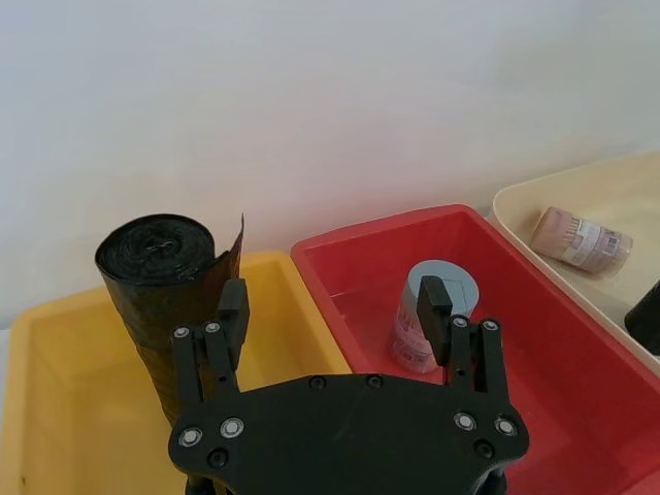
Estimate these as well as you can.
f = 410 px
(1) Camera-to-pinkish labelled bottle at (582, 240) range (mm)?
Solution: 426 mm
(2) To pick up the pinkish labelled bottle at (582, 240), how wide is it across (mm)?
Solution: 52 mm
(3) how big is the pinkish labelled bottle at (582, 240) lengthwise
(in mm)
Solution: 97 mm
